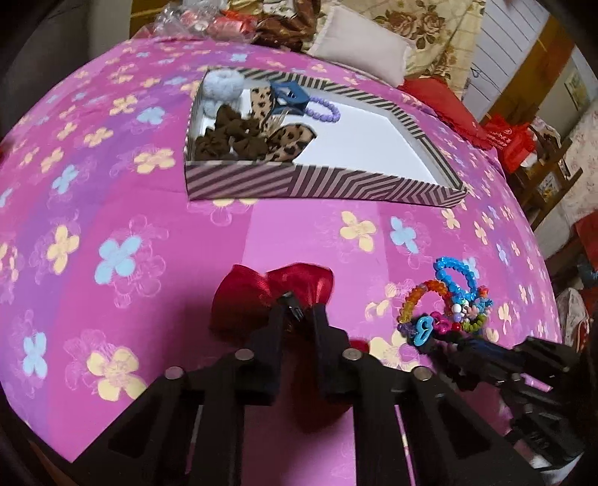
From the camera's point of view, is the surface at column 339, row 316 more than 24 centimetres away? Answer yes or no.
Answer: no
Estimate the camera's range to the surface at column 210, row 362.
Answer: The camera sees the surface at column 210, row 362 at a depth of 11.4 centimetres.
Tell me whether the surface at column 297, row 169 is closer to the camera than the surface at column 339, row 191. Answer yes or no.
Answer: yes
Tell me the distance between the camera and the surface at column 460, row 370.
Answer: In camera coordinates, the surface at column 460, row 370 has a depth of 12.6 centimetres.
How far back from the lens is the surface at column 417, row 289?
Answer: The surface at column 417, row 289 has a depth from the camera of 17.5 centimetres.
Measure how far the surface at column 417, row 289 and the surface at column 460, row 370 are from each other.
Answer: Between the surface at column 417, row 289 and the surface at column 460, row 370, the distance is 8.0 centimetres.
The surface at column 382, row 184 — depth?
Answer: The image puts the surface at column 382, row 184 at a depth of 19.3 centimetres.
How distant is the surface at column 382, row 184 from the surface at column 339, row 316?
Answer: Between the surface at column 339, row 316 and the surface at column 382, row 184, the distance is 12.2 centimetres.
